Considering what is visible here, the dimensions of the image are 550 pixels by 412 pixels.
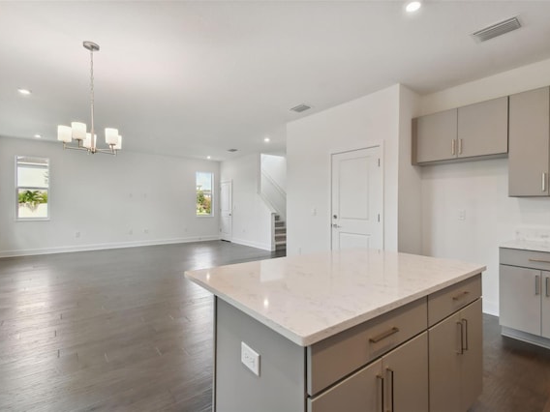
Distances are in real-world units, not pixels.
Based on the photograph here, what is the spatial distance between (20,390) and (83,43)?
2.79 metres

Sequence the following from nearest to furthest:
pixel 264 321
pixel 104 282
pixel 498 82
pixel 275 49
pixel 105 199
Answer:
pixel 264 321 → pixel 275 49 → pixel 498 82 → pixel 104 282 → pixel 105 199

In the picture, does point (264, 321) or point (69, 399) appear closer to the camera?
point (264, 321)

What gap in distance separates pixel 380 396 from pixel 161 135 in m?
6.38

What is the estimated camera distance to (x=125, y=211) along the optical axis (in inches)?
320

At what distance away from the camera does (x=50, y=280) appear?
4.64 meters

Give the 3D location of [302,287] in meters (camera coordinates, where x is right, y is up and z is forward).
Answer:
(0.13, -0.37, 1.30)

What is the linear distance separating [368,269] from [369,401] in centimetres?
73

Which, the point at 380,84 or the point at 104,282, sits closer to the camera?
the point at 380,84

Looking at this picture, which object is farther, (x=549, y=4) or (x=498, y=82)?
(x=498, y=82)

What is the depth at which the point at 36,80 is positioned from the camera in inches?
134

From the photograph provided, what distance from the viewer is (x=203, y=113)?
4.67 m

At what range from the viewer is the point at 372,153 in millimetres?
3749

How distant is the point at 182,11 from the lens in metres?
2.16

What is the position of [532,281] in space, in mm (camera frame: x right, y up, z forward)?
(2358, -696, 2552)

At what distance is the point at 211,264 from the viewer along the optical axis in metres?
5.82

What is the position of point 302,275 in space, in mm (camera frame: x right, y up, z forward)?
(150, -372, 1521)

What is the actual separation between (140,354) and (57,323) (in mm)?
1298

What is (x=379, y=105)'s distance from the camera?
12.0ft

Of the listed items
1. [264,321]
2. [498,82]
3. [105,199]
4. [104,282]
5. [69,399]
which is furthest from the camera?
[105,199]

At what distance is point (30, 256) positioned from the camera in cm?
665

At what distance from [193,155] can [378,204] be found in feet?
21.4

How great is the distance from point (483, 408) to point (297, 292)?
1625 millimetres
